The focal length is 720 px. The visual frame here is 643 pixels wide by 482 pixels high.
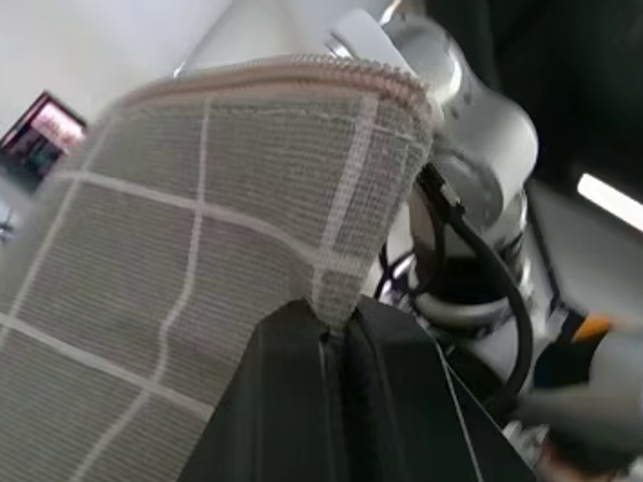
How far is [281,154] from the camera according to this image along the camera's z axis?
11.6 cm

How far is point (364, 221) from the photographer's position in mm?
99

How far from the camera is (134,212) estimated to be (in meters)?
0.142

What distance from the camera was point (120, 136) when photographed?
15.9cm

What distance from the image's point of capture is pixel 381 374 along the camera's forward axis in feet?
0.245

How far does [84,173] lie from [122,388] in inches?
2.41

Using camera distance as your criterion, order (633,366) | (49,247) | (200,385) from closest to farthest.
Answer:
(200,385) → (49,247) → (633,366)

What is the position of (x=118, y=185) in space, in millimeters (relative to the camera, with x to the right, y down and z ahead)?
(-43, -12, 149)

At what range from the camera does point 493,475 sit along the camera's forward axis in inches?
2.54

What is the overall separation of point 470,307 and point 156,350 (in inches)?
11.64

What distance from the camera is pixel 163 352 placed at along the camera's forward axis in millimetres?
120

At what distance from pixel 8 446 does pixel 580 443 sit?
14.06 inches

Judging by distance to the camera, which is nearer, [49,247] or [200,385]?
[200,385]

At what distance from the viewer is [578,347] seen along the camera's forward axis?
409 mm

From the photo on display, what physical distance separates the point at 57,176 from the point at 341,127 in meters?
0.095

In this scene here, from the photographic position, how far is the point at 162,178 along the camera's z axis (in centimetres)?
14.1

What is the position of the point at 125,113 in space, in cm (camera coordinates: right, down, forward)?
(-4.5, -2.9, 16.3)

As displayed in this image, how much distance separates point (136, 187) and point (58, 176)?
37mm

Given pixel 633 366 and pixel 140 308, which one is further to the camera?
pixel 633 366

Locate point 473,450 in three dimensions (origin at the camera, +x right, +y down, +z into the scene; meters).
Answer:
(0.014, 0.019, 0.067)

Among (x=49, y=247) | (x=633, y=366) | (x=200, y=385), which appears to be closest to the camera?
(x=200, y=385)

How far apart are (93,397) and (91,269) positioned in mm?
29
